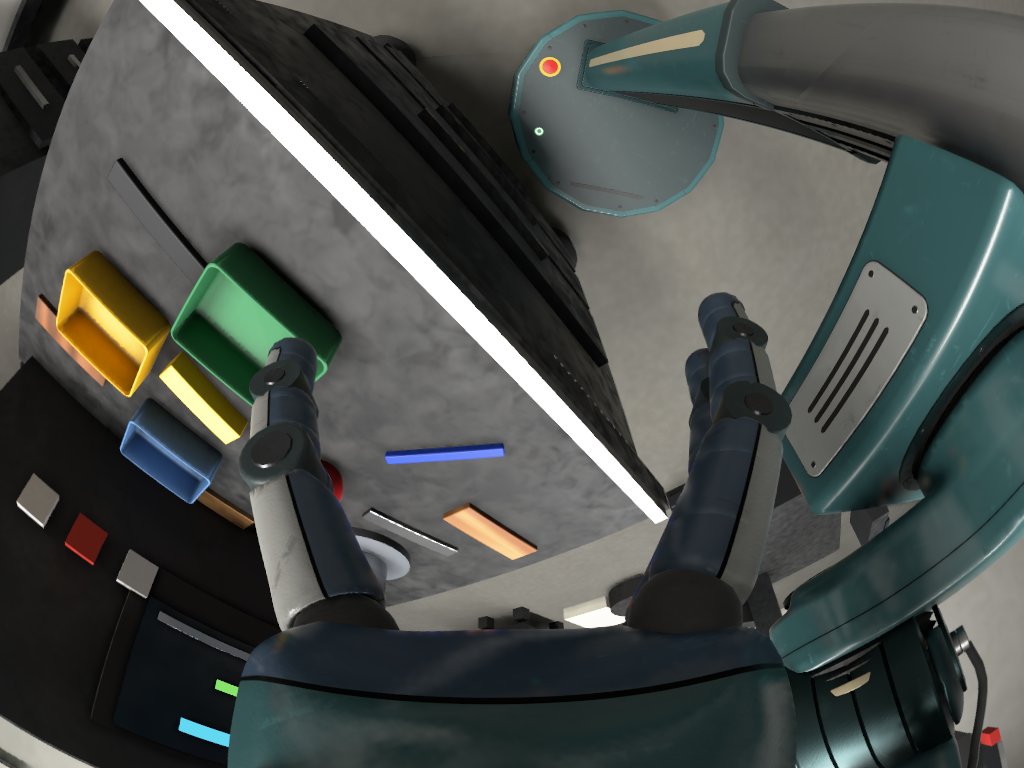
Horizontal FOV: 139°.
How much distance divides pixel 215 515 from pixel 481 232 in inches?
24.55

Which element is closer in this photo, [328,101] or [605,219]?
[328,101]

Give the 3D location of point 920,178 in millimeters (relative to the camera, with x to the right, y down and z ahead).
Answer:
(187, -94, 111)

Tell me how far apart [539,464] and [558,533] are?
0.17 metres

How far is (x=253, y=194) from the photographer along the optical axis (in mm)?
280

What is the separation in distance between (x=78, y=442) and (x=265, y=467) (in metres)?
0.69

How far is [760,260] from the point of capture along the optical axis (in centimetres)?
129.1

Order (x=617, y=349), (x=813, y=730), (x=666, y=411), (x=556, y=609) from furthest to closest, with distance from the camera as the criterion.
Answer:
(x=556, y=609) > (x=666, y=411) > (x=617, y=349) > (x=813, y=730)

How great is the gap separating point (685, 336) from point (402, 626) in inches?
144.00

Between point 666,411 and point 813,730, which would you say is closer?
point 813,730

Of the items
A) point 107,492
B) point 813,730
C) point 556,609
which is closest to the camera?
point 813,730

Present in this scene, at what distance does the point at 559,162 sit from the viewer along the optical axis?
890mm

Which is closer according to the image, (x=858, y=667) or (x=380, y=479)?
(x=858, y=667)

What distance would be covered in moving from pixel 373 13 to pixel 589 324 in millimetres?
1037

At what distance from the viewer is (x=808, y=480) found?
19.0cm

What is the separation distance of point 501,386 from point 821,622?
339 millimetres

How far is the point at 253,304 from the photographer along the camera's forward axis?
342mm

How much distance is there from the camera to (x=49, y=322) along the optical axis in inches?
12.40

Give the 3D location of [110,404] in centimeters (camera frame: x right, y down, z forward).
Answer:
(-59.4, 3.0, 42.2)

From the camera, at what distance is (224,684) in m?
0.39

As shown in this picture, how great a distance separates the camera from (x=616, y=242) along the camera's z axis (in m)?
1.27

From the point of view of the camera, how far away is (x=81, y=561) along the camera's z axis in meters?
0.32

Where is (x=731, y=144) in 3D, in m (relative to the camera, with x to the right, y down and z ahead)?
(0.682, -0.744, 1.039)
